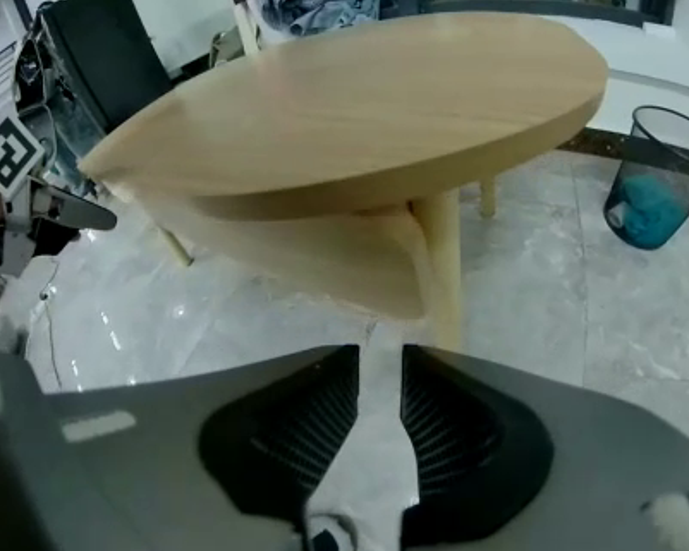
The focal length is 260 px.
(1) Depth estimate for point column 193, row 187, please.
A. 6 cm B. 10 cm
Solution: B
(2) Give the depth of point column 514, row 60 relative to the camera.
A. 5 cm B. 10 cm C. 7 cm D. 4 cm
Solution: B
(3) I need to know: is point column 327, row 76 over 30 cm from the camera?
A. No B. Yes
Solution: A
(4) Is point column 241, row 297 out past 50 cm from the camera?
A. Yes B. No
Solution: A
